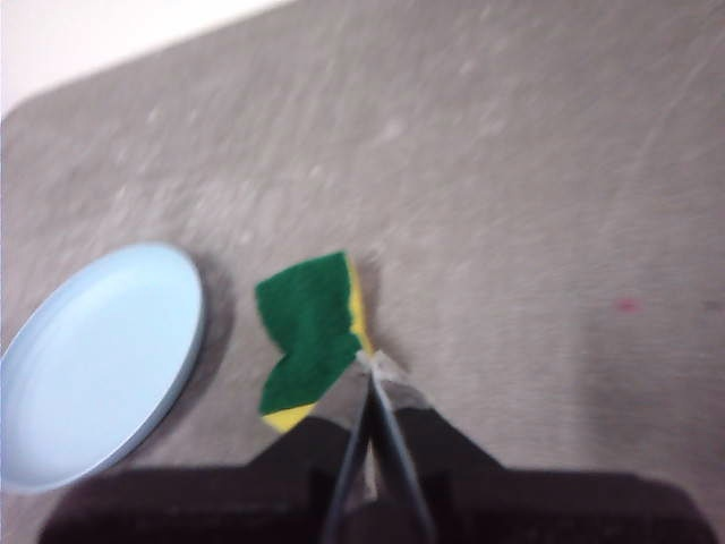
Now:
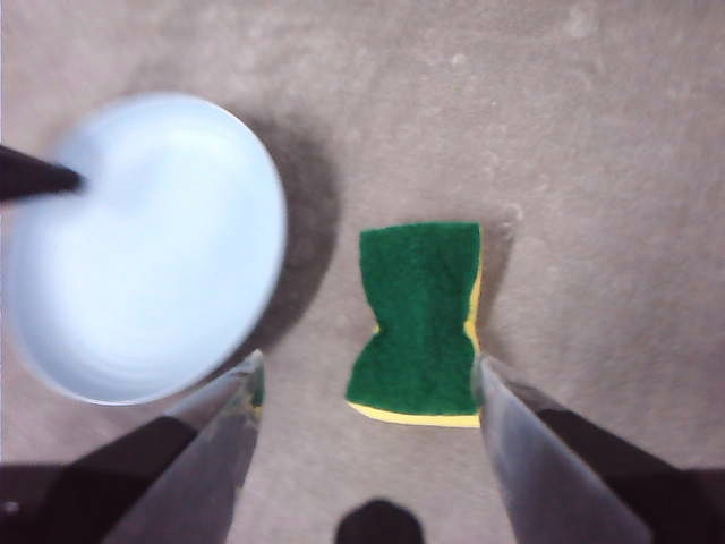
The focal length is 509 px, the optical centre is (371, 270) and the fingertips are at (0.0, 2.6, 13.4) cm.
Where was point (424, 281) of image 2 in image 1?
[309, 300]
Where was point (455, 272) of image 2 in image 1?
[334, 289]
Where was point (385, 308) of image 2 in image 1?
[286, 336]
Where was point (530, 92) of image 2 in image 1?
[370, 174]
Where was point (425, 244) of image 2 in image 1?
[305, 274]
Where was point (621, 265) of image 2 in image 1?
[459, 257]
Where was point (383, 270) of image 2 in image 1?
[277, 305]
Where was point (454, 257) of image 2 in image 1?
[330, 279]
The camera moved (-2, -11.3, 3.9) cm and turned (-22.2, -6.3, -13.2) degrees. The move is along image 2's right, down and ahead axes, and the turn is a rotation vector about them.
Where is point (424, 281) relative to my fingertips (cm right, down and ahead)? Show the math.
Match in image 1: (309, 300)
Lens distortion: small
With the camera's turn undone = (309, 300) rotated by (22.2, 6.3, 13.2) degrees = (382, 89)
Shift in y = 89 − 281 = -192 px
Pixels from centre = 89 − 270 = -181 px
Depth = (focal length × move down − pixels from centre × move ahead) / shift = (509 × (-11.3) − (-181) × 3.9) / (-192) = (-5751.7 − (-705.9)) / (-192) = -5045.8 / (-192) = 26.3 cm
Right of the camera = (x − centre x) × depth / focal length = (424 − 371) × 26.3 / 509 = 2.7 cm
Down from the camera = (y − centre y) × depth / focal length = (281 − 270) × 26.3 / 509 = 0.6 cm
From the fingertips = (right, down, depth) − fingertips = (2.7, 0.6, 26.3) − (0.0, 2.6, 13.4) = (2.7, -2.0, 12.9) cm
Between the fingers? no
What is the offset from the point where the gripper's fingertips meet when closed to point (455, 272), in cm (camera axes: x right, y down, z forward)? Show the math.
Match in image 1: (334, 289)
Lens distortion: small
With the camera's turn undone = (334, 289) rotated by (22.2, 6.3, 13.2) degrees = (410, 83)
Shift in y = 83 − 272 = -189 px
Pixels from centre = 83 − 270 = -187 px
Depth = (focal length × move down − pixels from centre × move ahead) / shift = (509 × (-11.3) − (-187) × 3.9) / (-189) = (-5751.7 − (-729.3)) / (-189) = -5022.4 / (-189) = 26.6 cm
Right of the camera = (x − centre x) × depth / focal length = (455 − 371) × 26.6 / 509 = 4.4 cm
Down from the camera = (y − centre y) × depth / focal length = (272 − 270) × 26.6 / 509 = 0.1 cm
From the fingertips = (right, down, depth) − fingertips = (4.4, 0.1, 26.6) − (0.0, 2.6, 13.4) = (4.4, -2.5, 13.2) cm
Between the fingers? no
